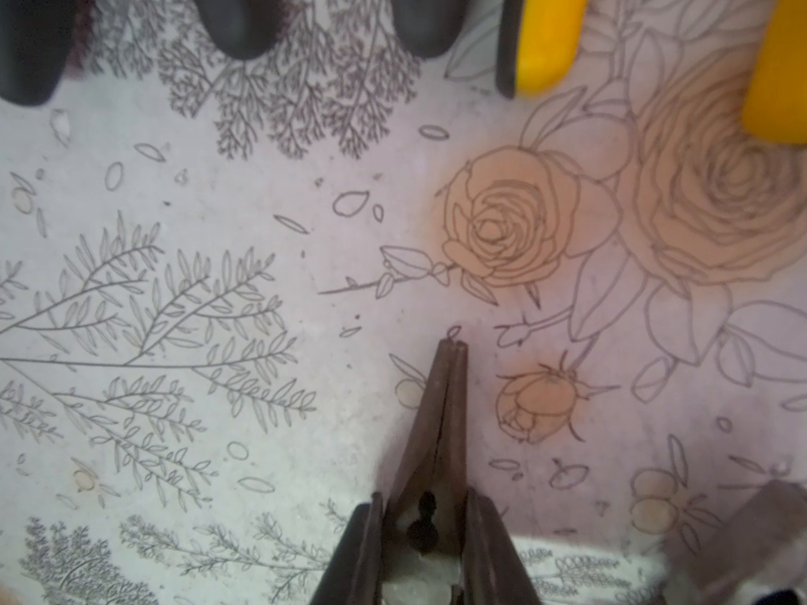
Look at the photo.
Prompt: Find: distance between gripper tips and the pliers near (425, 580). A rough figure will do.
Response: 1 cm.

